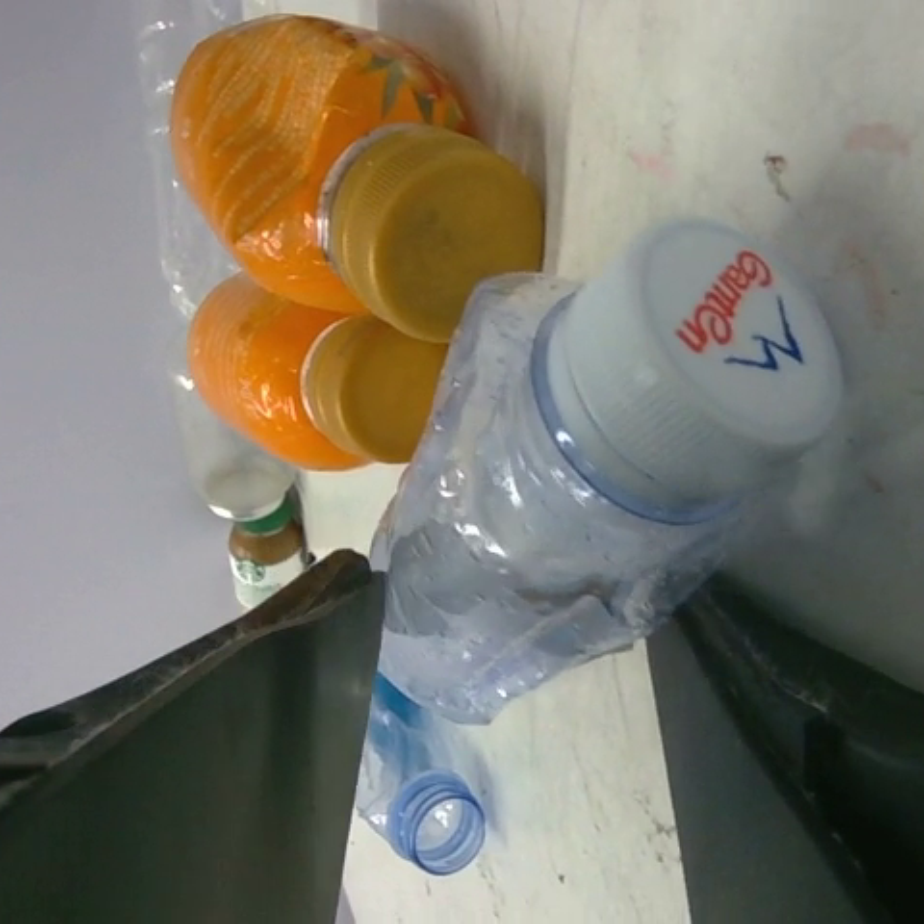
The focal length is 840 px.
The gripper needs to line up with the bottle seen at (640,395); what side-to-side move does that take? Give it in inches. Roughly 0.5 inches right for the bottle seen at (640,395).
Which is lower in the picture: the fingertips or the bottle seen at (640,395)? In the picture, the fingertips appear lower than the bottle seen at (640,395).
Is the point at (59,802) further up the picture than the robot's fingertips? No.
